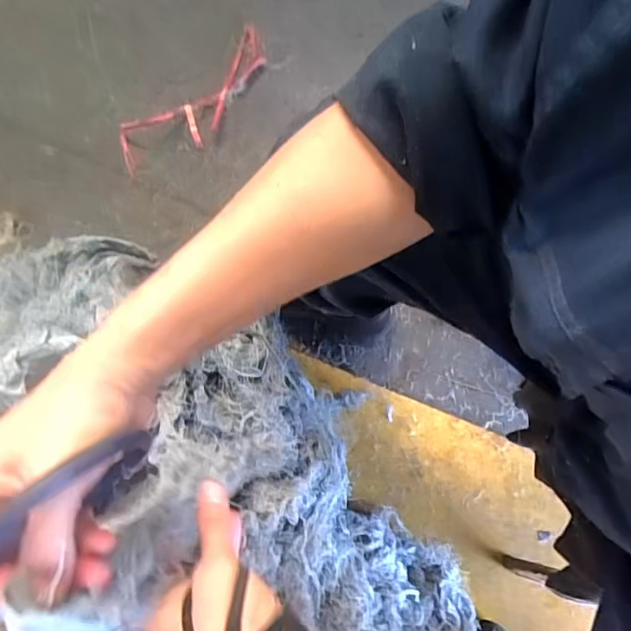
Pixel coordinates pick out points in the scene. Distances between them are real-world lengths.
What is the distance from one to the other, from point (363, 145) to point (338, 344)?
54.7 centimetres

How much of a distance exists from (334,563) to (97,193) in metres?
0.692

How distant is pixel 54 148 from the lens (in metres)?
0.885

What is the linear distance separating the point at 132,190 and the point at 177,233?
113 millimetres

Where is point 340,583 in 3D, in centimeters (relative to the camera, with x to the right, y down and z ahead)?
(3.2, 33.5, 63.6)

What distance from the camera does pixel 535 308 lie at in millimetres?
239

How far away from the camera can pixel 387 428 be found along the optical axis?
771 mm

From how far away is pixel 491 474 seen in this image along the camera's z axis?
75.3 cm

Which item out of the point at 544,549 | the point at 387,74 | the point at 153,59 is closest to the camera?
the point at 387,74

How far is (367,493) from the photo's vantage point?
29.23 inches

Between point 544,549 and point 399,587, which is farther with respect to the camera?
point 544,549

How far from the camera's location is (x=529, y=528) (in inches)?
29.21

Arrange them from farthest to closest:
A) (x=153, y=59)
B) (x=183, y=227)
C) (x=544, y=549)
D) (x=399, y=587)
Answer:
(x=153, y=59) → (x=183, y=227) → (x=544, y=549) → (x=399, y=587)

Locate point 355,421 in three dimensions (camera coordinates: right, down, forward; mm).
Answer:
(61, 160, 771)

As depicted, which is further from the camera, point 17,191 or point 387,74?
point 17,191

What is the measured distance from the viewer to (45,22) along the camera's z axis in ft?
3.114

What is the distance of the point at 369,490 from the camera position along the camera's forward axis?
0.744m

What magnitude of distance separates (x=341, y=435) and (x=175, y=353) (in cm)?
43.1

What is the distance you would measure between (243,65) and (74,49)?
0.340 m

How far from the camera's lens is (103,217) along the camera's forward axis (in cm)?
86.1

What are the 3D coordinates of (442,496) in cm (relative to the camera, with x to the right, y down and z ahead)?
(18.6, 26.6, 74.8)

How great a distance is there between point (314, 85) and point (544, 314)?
2.698 feet

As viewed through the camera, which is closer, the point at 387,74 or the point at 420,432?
the point at 387,74
